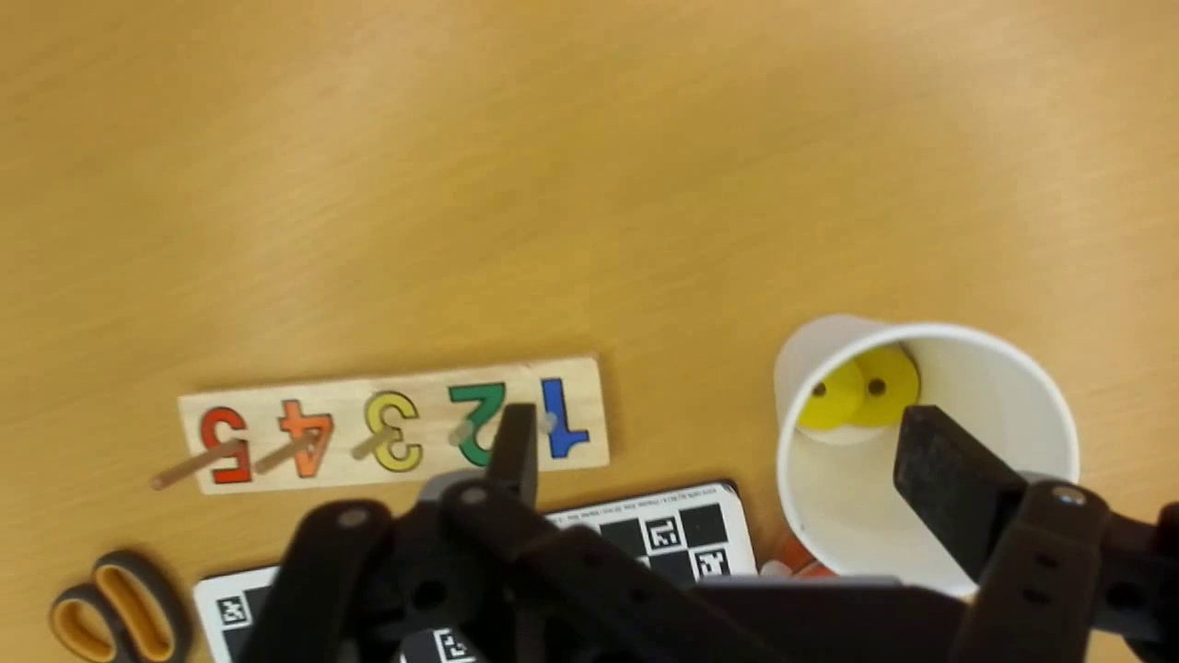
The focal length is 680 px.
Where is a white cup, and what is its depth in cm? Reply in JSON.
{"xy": [853, 521], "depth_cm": 26.1}
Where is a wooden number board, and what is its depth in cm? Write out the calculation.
Position in the image: (424, 403)
Edge pixels: (388, 378), (398, 480)
Size in pixels = √((398 - 388)² + (480 - 378)²) = 102 px
True size ≈ 5.2 cm
Distance from the camera = focal length × true size / size in pixels = 680 × 5.2 / 102 = 34.7 cm
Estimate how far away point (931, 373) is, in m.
0.280
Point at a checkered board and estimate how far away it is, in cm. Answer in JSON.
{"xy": [677, 528], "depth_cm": 32.8}
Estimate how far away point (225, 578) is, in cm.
36.7
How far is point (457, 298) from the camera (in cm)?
32.6
